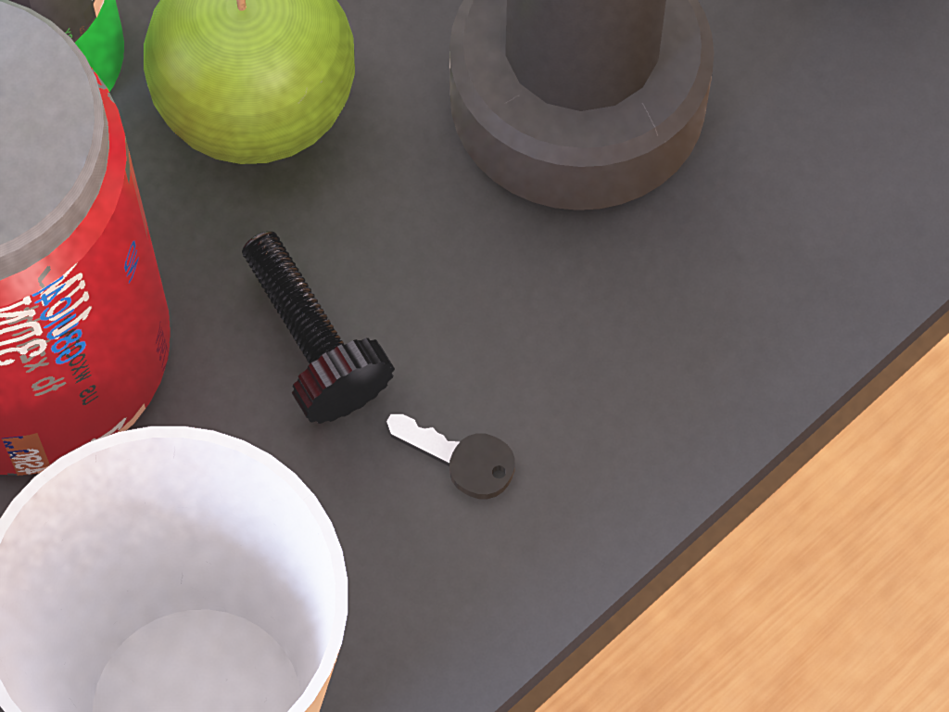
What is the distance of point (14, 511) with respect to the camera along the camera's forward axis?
63.3 cm

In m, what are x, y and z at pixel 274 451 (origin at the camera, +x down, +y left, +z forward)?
(0.027, 0.057, 0.744)

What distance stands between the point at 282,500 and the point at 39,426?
0.310 feet

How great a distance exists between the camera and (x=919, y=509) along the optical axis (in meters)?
1.39

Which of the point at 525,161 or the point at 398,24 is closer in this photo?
the point at 525,161

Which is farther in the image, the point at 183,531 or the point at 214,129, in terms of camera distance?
the point at 214,129

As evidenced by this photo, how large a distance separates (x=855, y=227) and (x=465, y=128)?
120mm

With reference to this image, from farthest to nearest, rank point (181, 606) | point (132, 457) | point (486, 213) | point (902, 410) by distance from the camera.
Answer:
point (902, 410) → point (486, 213) → point (181, 606) → point (132, 457)

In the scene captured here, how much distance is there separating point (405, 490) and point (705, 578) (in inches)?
25.79

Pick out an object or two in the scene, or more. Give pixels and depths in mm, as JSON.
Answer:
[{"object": "bolt", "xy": [330, 361], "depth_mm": 724}]

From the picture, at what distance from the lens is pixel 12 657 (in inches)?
25.16

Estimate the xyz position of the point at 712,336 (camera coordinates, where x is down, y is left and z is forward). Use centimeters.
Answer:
(-0.6, -7.0, 75.9)

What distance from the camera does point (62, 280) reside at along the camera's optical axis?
0.64m

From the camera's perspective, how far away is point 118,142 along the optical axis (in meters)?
0.66

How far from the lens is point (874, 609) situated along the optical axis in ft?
4.48

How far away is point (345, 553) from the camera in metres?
0.73

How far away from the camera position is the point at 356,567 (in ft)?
2.39

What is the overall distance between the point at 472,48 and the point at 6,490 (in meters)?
0.19
